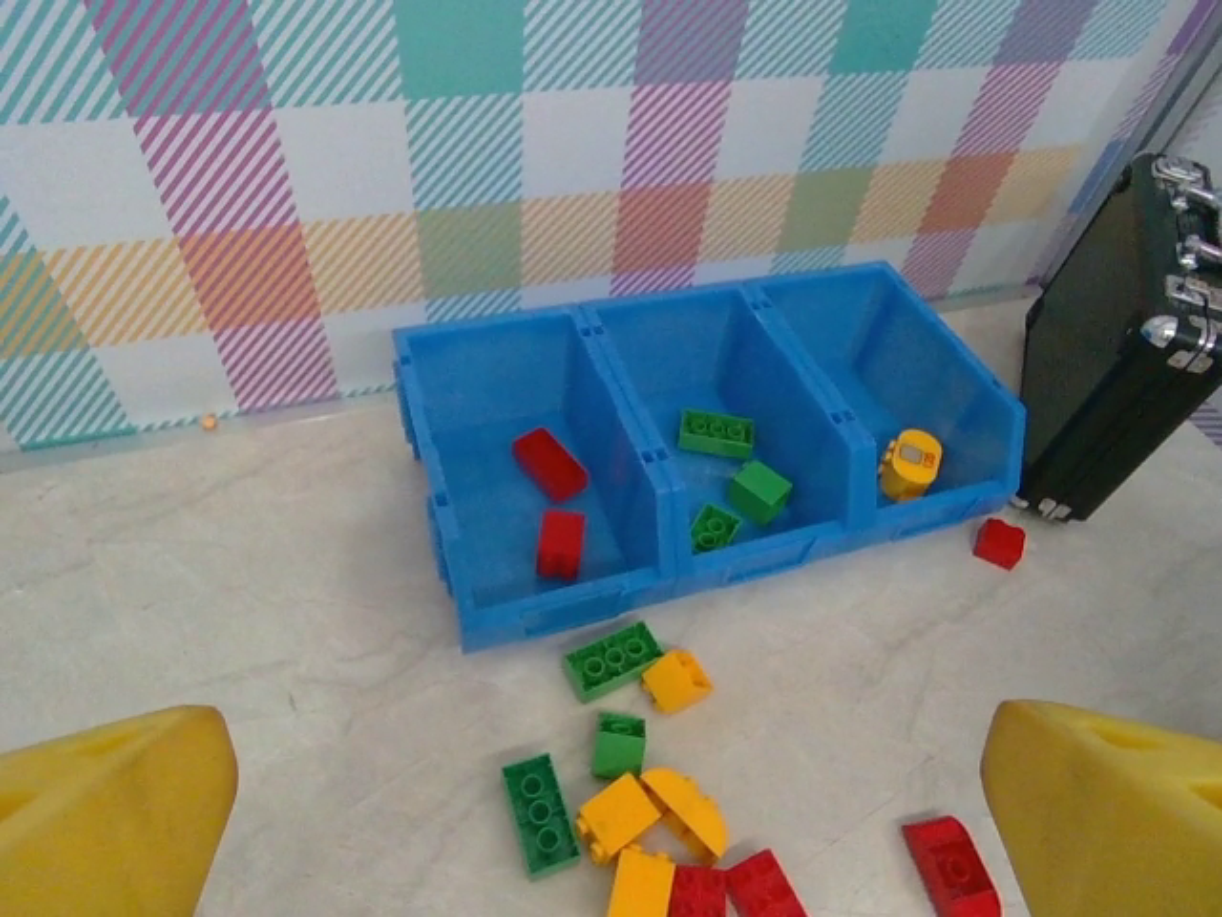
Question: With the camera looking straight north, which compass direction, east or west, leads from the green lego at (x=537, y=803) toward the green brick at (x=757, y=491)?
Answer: east

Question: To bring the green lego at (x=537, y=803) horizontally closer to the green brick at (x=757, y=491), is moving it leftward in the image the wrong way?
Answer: yes

